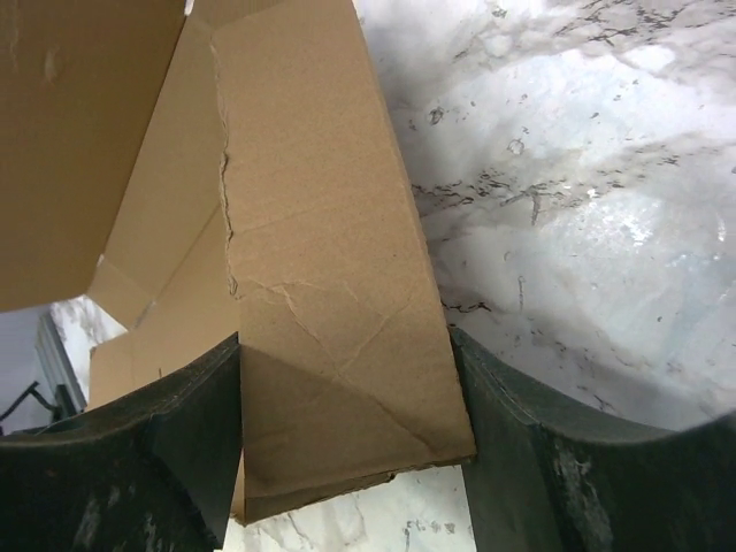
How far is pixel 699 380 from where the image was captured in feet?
0.41

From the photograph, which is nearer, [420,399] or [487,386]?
[487,386]

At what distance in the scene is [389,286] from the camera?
0.13 meters

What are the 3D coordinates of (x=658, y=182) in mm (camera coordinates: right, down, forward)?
(85, -29, 132)

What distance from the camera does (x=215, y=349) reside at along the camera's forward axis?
4.80 inches

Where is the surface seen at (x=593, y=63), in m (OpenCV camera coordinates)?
(0.072, -0.070, 0.145)

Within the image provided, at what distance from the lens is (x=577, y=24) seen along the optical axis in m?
0.15

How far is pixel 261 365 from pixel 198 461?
0.04m

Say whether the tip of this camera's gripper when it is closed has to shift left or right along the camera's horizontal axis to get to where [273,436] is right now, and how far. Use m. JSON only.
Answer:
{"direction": "left", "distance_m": 0.021}

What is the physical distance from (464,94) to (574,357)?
0.11 m

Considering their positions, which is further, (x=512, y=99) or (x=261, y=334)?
(x=512, y=99)

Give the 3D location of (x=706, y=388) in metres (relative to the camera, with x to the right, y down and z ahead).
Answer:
(0.093, 0.030, 0.123)

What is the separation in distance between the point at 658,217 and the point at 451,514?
5.26 inches

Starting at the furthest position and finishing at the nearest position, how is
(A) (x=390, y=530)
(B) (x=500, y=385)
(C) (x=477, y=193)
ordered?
1. (A) (x=390, y=530)
2. (C) (x=477, y=193)
3. (B) (x=500, y=385)

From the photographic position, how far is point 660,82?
0.433 feet

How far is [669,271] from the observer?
0.13 meters

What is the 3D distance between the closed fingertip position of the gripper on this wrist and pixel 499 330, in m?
0.06

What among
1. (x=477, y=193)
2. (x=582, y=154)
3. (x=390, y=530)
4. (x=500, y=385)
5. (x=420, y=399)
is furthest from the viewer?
(x=390, y=530)

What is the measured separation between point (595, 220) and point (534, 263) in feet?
0.08

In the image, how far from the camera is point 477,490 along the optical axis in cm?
10.6

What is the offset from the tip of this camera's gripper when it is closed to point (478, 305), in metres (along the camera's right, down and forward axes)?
(0.047, -0.009, 0.024)

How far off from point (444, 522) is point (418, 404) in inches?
3.74

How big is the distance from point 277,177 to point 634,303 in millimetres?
119

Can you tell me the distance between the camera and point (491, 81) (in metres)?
0.17

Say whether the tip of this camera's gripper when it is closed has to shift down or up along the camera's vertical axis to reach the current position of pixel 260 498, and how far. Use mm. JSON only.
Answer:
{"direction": "down", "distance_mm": 37}

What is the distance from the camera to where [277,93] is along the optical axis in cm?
16.2

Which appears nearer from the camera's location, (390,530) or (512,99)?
(512,99)
